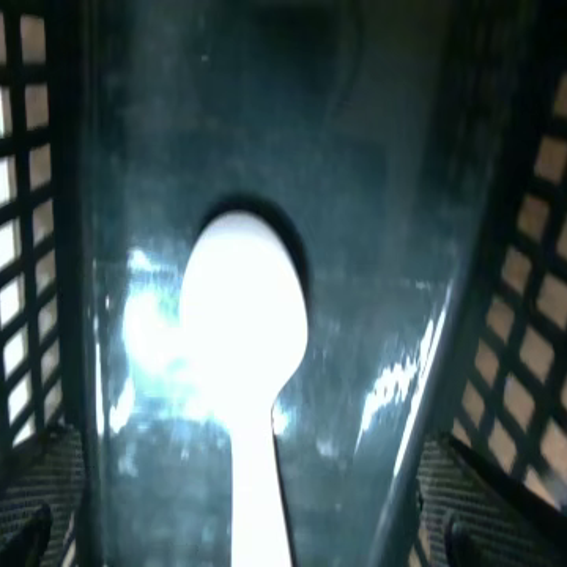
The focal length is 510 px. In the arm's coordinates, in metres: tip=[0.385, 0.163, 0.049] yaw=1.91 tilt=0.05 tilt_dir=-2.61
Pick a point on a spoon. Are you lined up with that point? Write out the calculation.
Spoon: at (243, 315)
Going straight down, the gripper lands at: (249, 356)
Gap right in the picture ≈ -0.001 m
Gap up in the picture ≈ 0.012 m
Picture right, in the arm's axes = (cos(yaw), sin(yaw)) = (cos(1.91), sin(1.91)) = (-0.333, 0.943)
Picture up, in the arm's axes = (-sin(yaw), cos(yaw)) = (-0.943, -0.333)
Move = gap right × picture right + gap up × picture up = -0.001 × (-0.333, 0.943) + 0.012 × (-0.943, -0.333) = (-0.011, -0.005) m
New position = tip + move = (0.385, 0.163) + (-0.011, -0.005) = (0.374, 0.158) m
Length of the move = √((-0.011)² + (-0.005)²) = 0.012 m
Lined up (within 0.02 m)? 0.012 < 0.02, so yes
